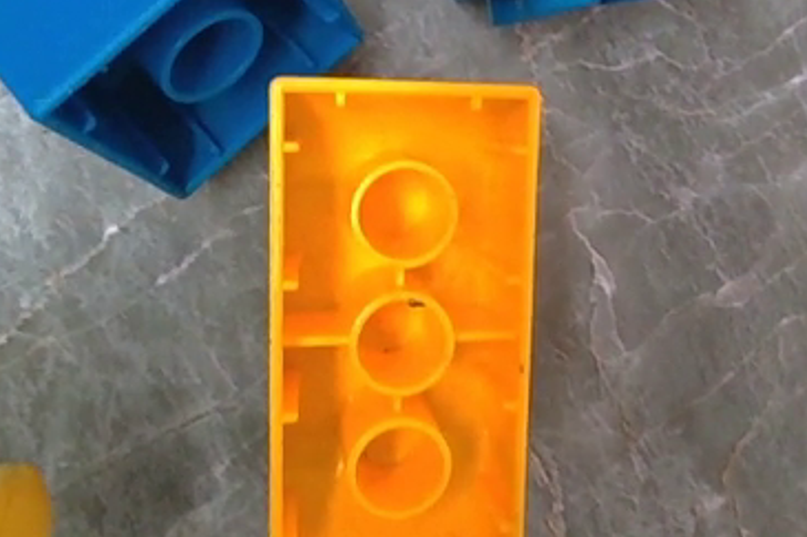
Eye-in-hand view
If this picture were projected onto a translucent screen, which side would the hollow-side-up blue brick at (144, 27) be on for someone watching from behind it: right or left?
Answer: Right
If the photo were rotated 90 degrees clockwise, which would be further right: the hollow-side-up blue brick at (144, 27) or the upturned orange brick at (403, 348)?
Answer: The hollow-side-up blue brick
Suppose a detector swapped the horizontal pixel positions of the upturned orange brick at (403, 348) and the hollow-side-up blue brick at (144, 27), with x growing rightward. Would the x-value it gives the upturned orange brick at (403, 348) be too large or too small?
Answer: Too small
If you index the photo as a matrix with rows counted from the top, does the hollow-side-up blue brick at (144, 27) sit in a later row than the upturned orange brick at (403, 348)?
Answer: No
